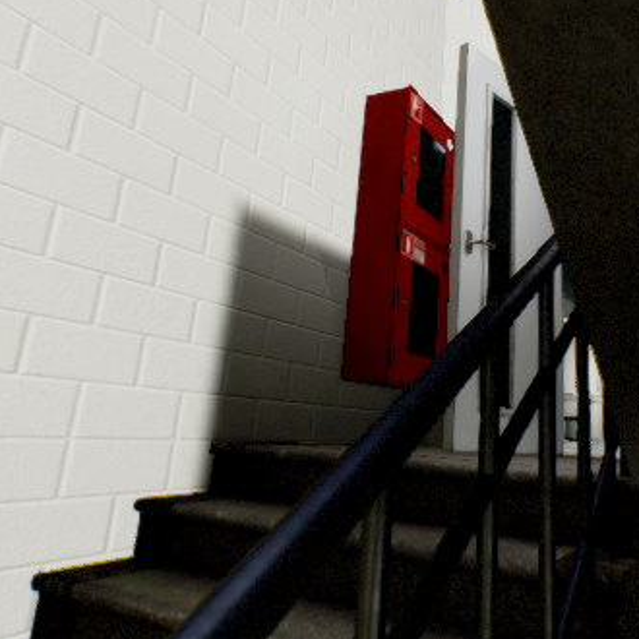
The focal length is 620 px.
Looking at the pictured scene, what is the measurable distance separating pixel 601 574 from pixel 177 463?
147 centimetres

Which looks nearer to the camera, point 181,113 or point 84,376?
point 84,376

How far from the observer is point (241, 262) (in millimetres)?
2586

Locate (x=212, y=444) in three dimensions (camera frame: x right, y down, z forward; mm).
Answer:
(-379, 441, 2458)

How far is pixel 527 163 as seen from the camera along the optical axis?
3364mm

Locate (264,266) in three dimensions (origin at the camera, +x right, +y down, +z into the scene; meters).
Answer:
(-0.22, -0.24, 2.70)

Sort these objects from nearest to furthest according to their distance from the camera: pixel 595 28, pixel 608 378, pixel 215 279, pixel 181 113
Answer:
pixel 595 28
pixel 608 378
pixel 181 113
pixel 215 279

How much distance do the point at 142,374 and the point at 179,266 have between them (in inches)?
15.7

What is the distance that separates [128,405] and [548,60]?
1.78 m

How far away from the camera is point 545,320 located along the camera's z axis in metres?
1.13

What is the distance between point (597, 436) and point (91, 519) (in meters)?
15.4

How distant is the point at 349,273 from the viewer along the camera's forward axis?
3247mm

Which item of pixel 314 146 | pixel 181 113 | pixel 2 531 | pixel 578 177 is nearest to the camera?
pixel 578 177

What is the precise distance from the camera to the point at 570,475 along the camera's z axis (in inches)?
67.4

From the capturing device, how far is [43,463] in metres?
1.95

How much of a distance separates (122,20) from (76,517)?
160 centimetres

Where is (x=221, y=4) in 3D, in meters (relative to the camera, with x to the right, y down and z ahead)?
(-0.40, -1.31, 2.48)

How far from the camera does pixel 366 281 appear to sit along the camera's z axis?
318cm

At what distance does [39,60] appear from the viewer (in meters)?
1.88

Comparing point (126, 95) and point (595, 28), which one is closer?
point (595, 28)

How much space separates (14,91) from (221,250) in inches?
35.8

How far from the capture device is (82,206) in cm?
201

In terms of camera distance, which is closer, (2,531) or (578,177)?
(578,177)
